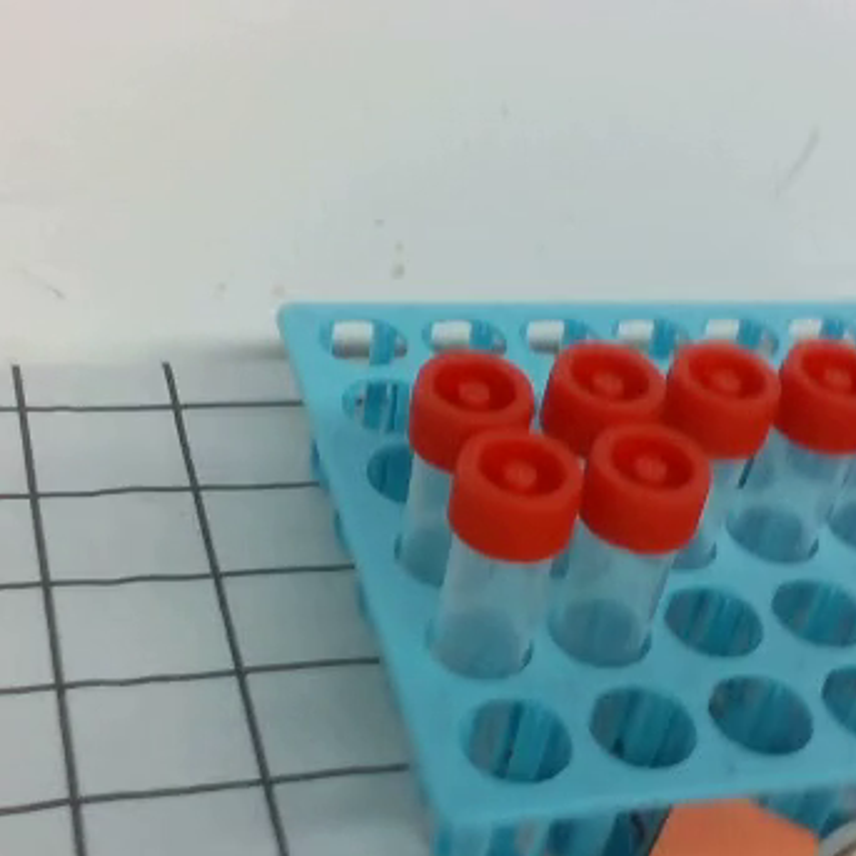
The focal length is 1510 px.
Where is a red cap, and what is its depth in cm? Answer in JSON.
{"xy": [517, 480], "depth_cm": 34.3}
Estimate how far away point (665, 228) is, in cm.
56.8
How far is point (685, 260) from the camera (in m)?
0.581
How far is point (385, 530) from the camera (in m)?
0.410
